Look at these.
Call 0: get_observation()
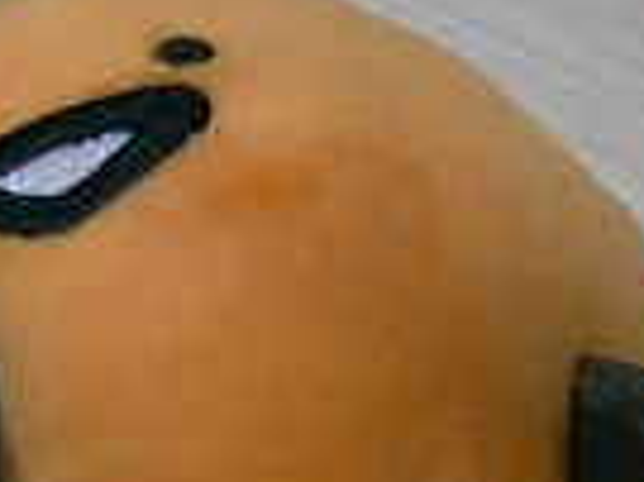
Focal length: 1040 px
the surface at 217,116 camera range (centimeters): 9.9
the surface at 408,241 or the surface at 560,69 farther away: surface at 560,69
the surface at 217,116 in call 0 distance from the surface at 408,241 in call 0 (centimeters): 2.2
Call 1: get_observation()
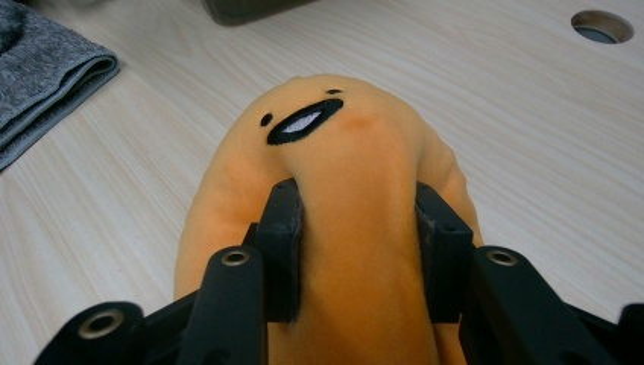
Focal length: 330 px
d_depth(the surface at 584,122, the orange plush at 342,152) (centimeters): 15.4
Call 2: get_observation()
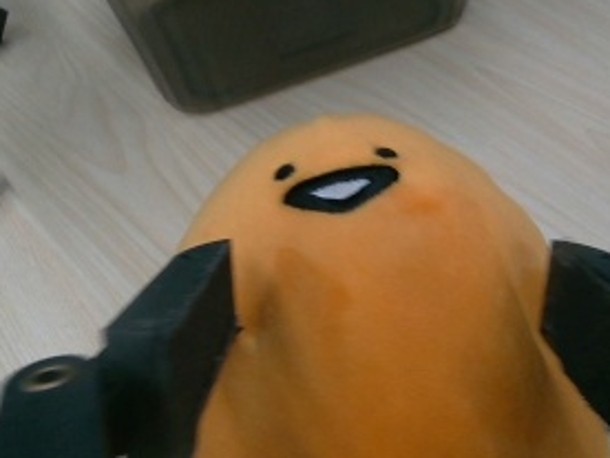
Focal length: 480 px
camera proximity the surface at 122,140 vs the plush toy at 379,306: plush toy at 379,306
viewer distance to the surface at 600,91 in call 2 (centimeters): 25.9
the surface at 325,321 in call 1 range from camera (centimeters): 8.0
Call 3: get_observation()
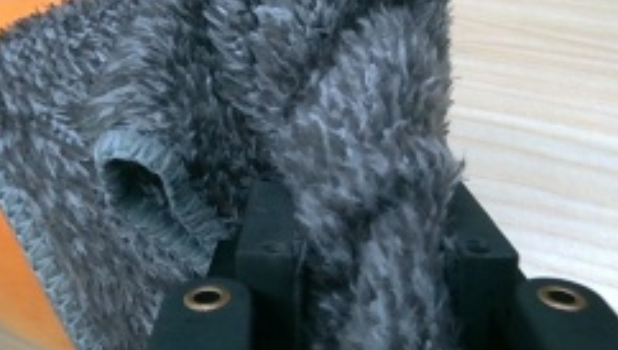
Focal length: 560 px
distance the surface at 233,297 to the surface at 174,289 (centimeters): 0.8
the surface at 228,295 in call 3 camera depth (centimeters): 7.1
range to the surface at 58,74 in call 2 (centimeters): 31.1
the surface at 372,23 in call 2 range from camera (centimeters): 27.1
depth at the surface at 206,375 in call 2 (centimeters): 7.9
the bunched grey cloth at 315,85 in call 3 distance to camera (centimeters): 8.6
